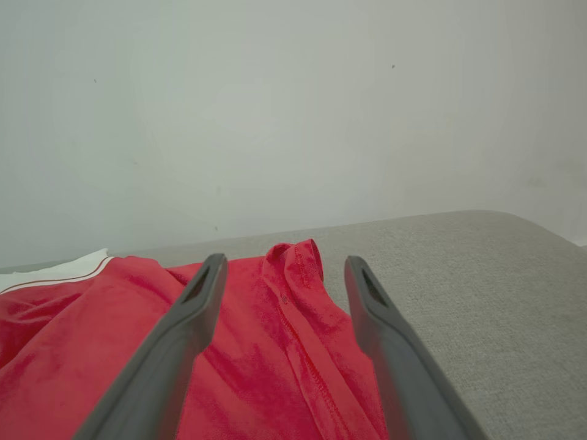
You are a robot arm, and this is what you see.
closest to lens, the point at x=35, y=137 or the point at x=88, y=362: the point at x=88, y=362
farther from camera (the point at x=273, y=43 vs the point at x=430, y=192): the point at x=430, y=192
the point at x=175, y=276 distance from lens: 0.317 m
